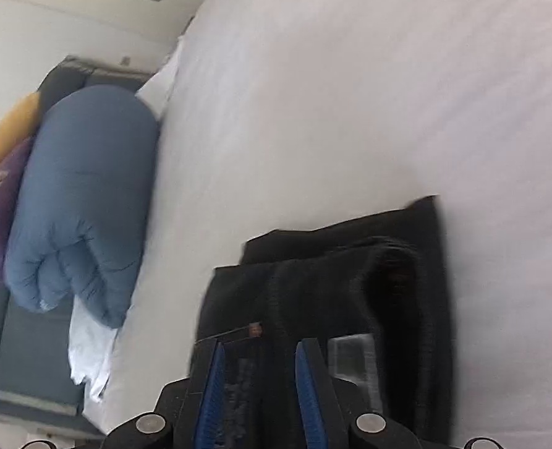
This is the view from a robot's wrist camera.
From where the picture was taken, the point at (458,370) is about 0.16 meters away.
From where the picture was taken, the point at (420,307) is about 0.17 meters away.
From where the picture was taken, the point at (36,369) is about 1.58 meters away.
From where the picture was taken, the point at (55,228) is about 0.99 meters away.
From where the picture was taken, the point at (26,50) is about 2.20 meters away.
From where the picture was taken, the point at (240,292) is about 0.30 meters away.
